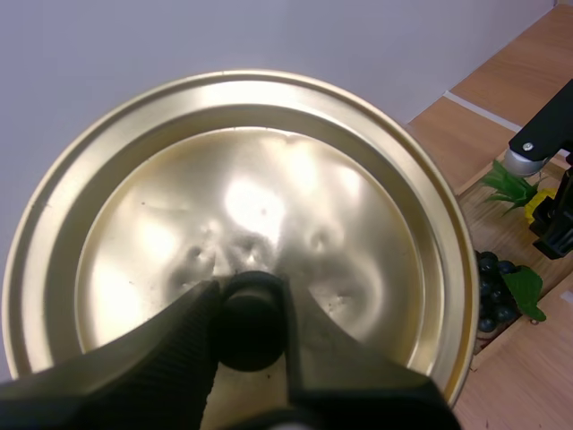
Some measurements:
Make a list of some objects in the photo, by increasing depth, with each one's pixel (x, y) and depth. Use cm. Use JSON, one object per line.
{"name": "wooden tray", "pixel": [523, 380], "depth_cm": 34.9}
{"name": "yellow fruit", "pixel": [551, 193], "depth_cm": 36.9}
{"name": "wooden tray", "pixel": [508, 236], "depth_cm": 41.7}

